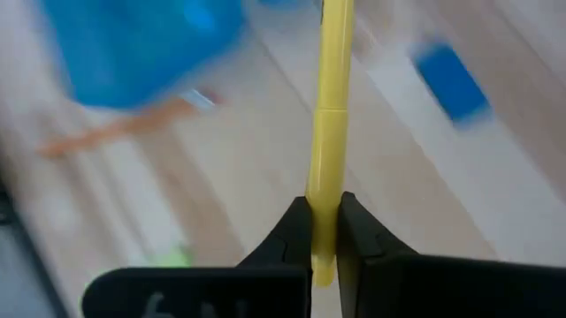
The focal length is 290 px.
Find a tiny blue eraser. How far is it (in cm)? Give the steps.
Position in the image: (448, 79)
Edges: (427, 49), (473, 116)
Apparent span = √((473 − 427)² + (116 − 49)²) = 81 px
Actual span ≈ 4.9 cm
Depth = focal length × actual span / apparent span = 290 × 4.9 / 81 = 17.5 cm
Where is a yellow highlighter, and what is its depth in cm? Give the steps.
Position in the image: (331, 111)
Edges: (312, 141), (345, 143)
Apparent span = √((345 − 312)² + (143 − 141)²) = 33 px
Actual span ≈ 1.0 cm
Depth = focal length × actual span / apparent span = 290 × 1.0 / 33 = 8.8 cm
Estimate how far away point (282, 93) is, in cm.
20.1
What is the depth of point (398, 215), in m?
0.180
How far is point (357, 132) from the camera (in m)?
0.187
